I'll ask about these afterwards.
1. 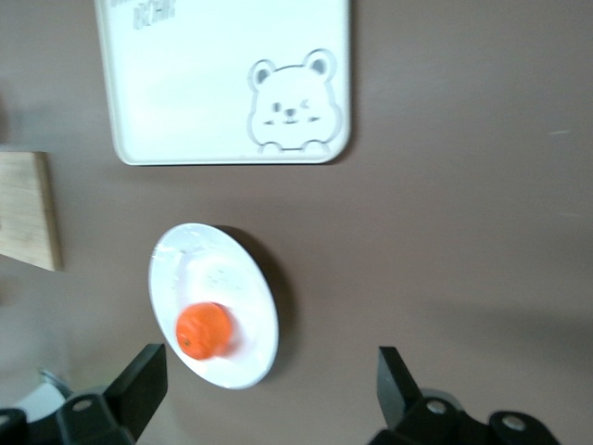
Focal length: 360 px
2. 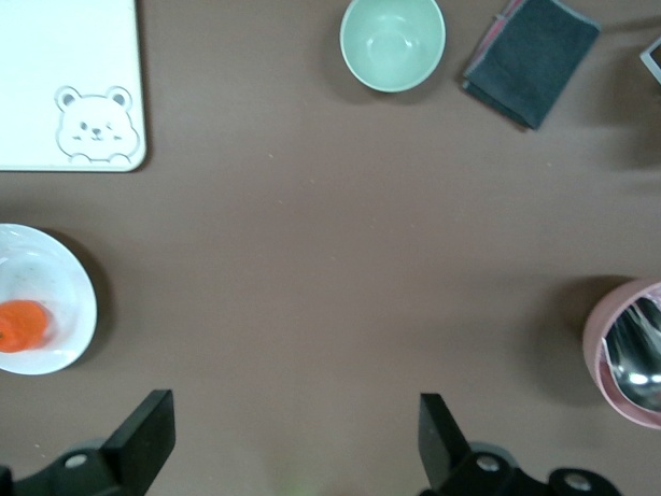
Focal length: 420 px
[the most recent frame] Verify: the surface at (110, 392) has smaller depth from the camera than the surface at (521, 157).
No.
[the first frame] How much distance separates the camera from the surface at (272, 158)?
40.5 cm.
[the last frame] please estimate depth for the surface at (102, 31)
54.0 cm.
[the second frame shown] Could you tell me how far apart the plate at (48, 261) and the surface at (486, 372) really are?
66.4 cm.
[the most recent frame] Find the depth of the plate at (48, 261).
60.2 cm.
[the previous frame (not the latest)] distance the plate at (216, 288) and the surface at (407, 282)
26.3 cm.
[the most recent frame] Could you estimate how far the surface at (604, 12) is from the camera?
51.8 cm.
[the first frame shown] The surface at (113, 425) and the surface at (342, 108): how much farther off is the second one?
25.2 cm.
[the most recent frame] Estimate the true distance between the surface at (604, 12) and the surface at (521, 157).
19.6 cm.
